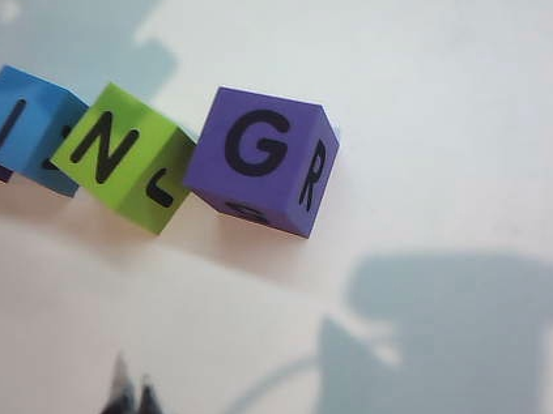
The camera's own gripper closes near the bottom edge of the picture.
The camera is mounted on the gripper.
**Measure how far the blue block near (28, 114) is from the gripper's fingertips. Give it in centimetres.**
24.1cm

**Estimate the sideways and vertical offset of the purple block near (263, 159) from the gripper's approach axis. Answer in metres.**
0.037m right, 0.050m down

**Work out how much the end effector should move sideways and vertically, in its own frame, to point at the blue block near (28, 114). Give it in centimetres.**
8.2cm left, 6.0cm down

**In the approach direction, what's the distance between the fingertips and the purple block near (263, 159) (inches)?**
6.2in

